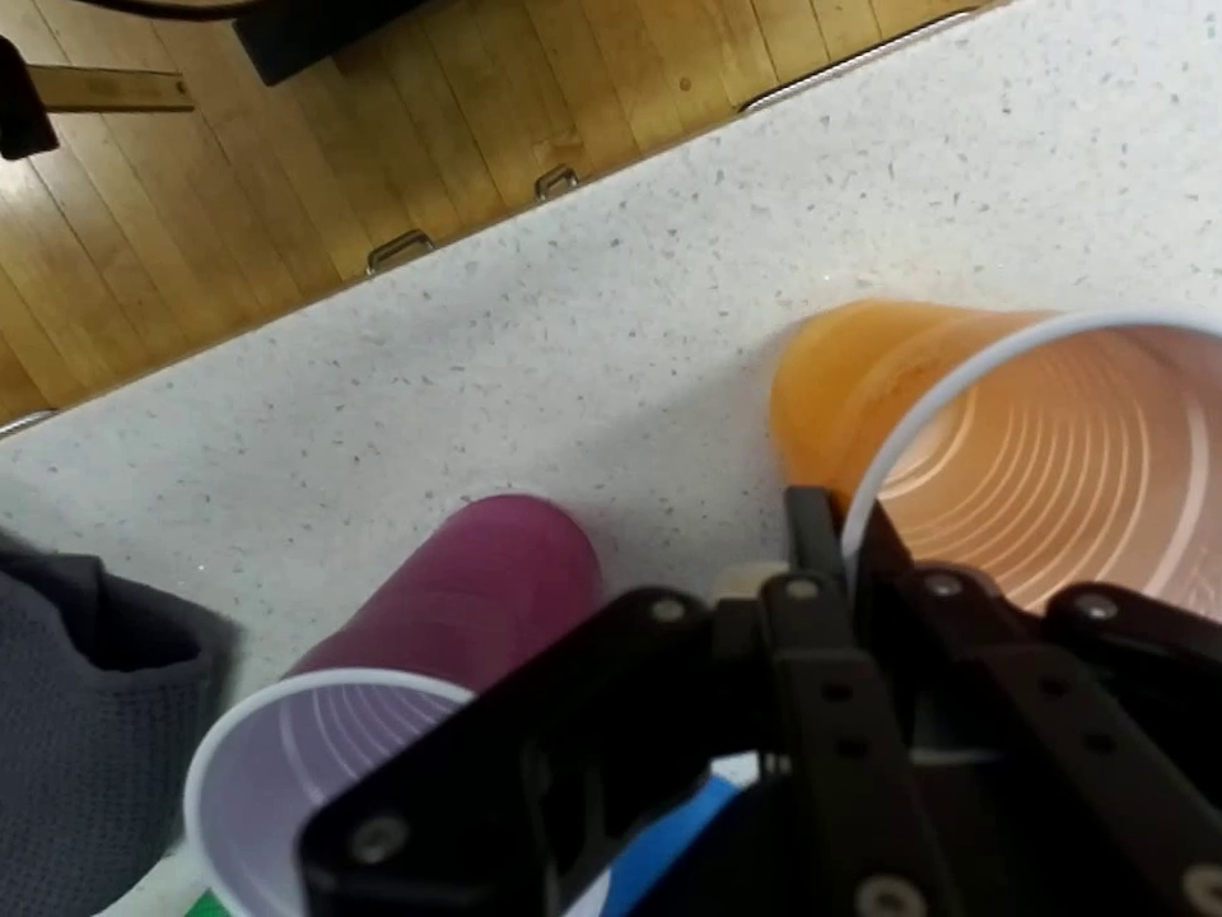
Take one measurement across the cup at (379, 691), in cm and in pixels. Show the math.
Physical size: about 13.0 cm
Edges: (206, 872), (557, 508)
Size in the image = sqrt((557 - 206)^2 + (872 - 508)^2) = 506 px
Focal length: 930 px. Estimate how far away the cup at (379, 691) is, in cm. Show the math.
Depth = focal length * physical size / size in the image = 930 * 13.0 / 506 = 23.9 cm
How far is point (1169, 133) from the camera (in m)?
0.24
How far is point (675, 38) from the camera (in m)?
1.03
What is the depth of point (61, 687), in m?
0.30
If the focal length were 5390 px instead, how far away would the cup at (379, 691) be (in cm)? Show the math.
Depth = focal length * physical size / size in the image = 5390 * 13.0 / 506 = 138.5 cm
